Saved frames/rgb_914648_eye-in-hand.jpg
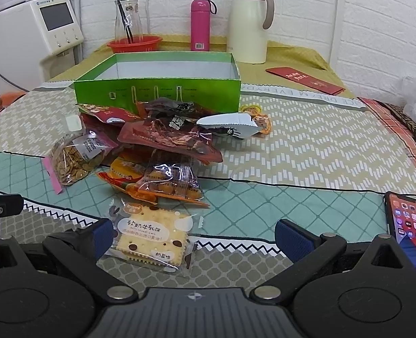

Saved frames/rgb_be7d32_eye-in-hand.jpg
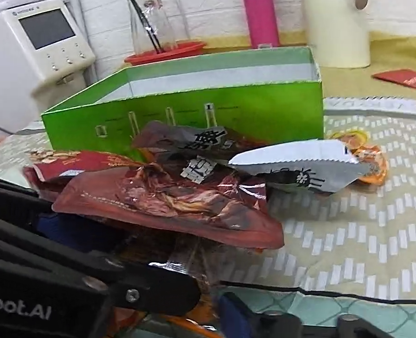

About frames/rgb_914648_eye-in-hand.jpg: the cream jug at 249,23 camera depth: 0.654 meters
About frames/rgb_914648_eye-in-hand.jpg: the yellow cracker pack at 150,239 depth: 0.206 meters
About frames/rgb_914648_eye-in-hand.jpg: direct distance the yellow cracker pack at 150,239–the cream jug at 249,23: 0.689 meters
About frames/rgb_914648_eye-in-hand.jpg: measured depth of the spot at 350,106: 0.491 meters
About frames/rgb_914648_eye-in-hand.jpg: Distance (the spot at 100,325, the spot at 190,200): 0.207 meters
